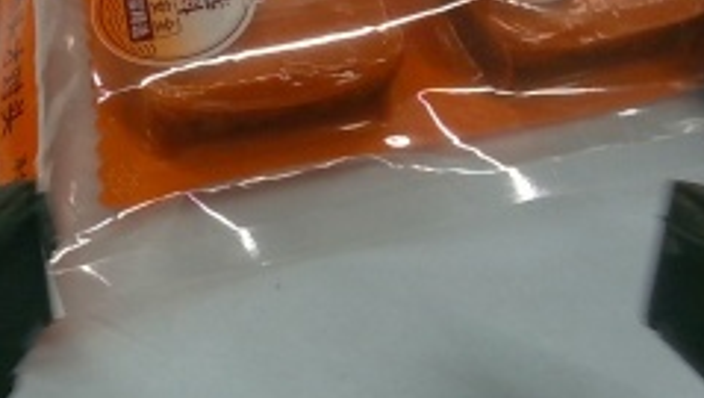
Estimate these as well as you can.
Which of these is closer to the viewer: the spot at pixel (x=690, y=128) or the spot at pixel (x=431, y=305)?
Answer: The spot at pixel (x=431, y=305).
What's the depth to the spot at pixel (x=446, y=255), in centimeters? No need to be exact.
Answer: 14 centimetres.
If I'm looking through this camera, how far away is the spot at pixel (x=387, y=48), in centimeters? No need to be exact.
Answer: 14 centimetres.
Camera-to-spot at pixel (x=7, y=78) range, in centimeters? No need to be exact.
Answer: 14 centimetres.
